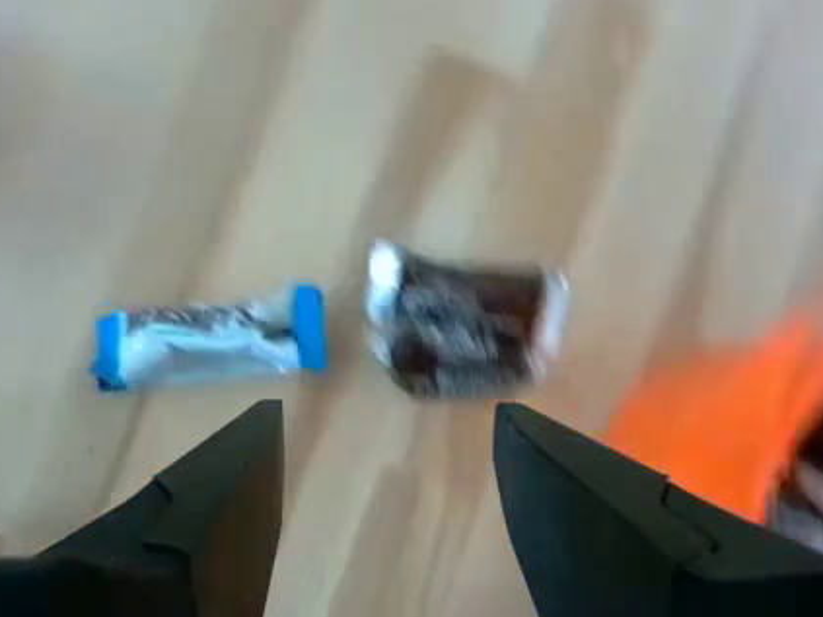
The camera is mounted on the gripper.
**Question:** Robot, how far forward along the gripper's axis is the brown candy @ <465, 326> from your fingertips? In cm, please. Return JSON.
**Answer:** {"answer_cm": 13.2}

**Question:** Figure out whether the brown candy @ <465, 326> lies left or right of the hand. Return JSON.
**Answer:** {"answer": "right"}

